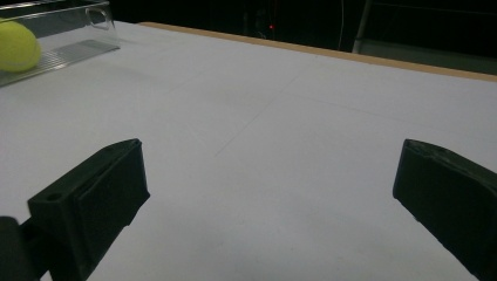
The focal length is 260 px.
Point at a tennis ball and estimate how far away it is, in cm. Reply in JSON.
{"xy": [19, 46], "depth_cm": 32.0}
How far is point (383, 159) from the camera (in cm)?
21.0
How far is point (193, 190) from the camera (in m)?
0.184
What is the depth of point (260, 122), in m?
0.255
